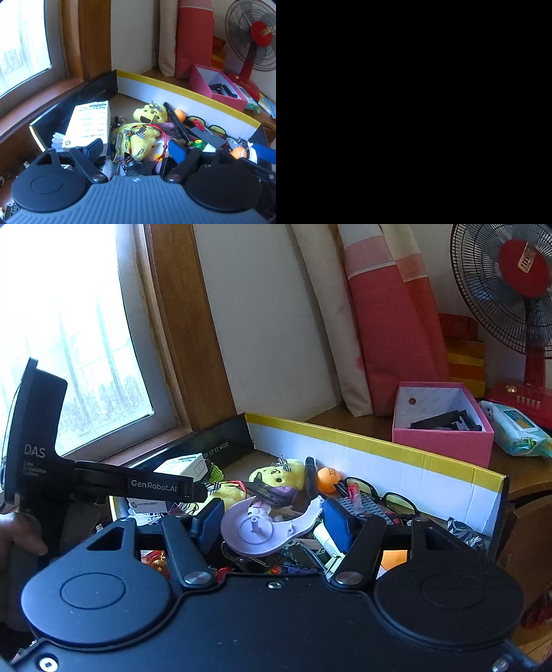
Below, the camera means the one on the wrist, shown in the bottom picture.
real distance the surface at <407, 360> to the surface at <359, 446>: 0.318 m.
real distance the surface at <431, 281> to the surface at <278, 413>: 0.645 m.
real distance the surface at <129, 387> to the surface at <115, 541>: 0.546 m.
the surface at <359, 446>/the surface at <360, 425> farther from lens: The surface at <360, 425>.
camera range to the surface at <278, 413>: 0.658 m.
